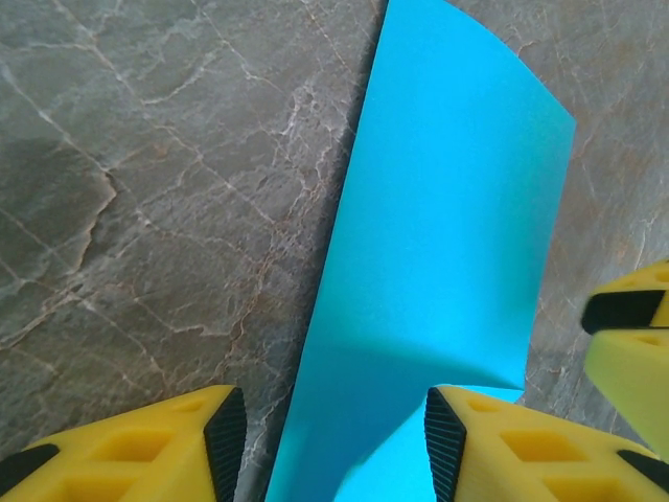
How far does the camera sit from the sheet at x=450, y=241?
Approximately 12.5 centimeters.

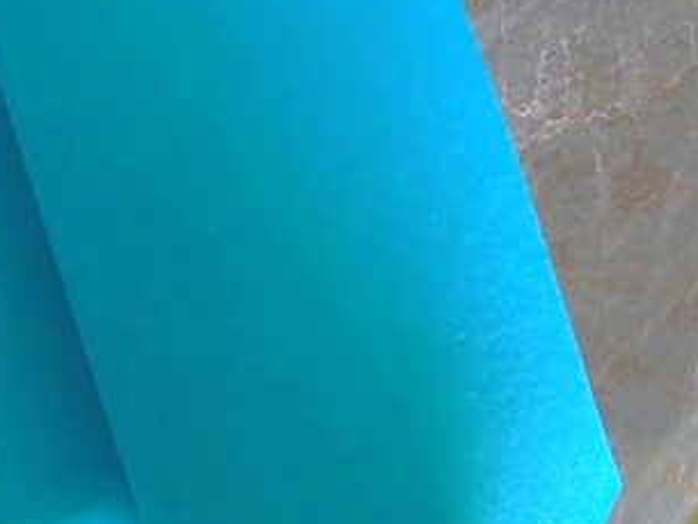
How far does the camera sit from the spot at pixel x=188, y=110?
Approximately 8.0 centimeters.

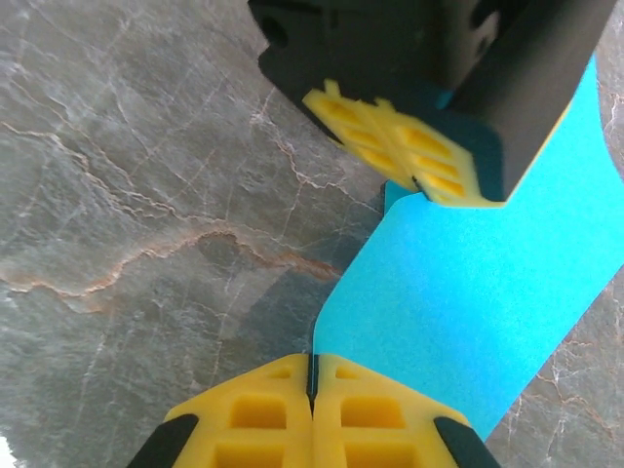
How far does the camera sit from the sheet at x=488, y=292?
Approximately 14.6 centimeters.

